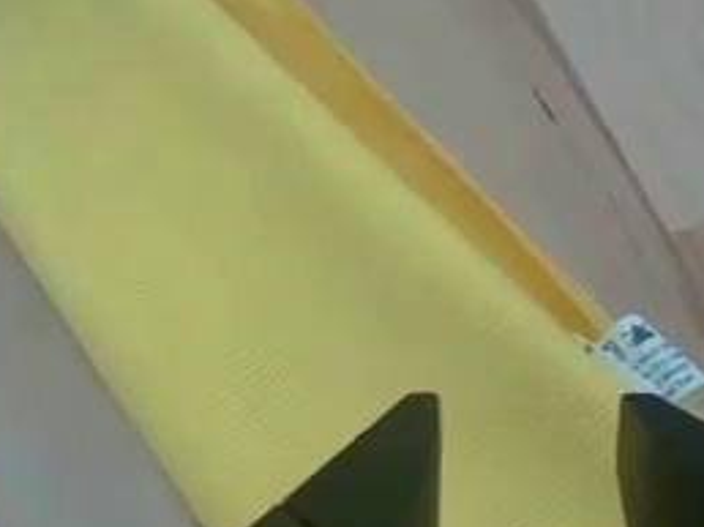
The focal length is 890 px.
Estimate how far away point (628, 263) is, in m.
0.221
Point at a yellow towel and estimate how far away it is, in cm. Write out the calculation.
Location: (287, 271)
Opposite edges: (146, 430), (447, 156)
Size in the image = sqrt((447 - 146)^2 + (430 - 156)^2) = 407 px
Physical size ≈ 10.1 cm
Distance from the camera = focal length * physical size / size in the image = 890 * 10.1 / 407 = 22.1 cm
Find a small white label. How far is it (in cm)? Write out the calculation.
Location: (634, 348)
Opposite edges: (608, 328), (686, 396)
Size in the image = sqrt((686 - 608)^2 + (396 - 328)^2) = 103 px
Physical size ≈ 2.3 cm
Distance from the camera = focal length * physical size / size in the image = 890 * 2.3 / 103 = 19.9 cm
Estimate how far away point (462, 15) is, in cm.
26.1
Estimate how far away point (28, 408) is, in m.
0.210
